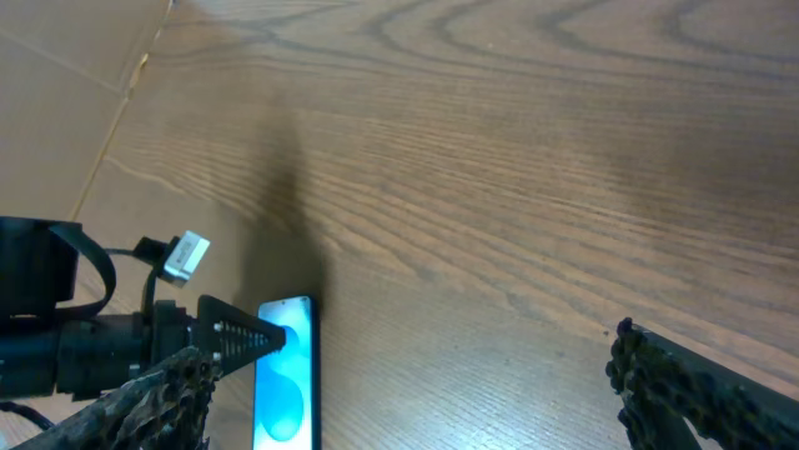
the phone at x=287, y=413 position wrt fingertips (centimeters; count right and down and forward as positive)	[-9.9, 23.8, 18.9]
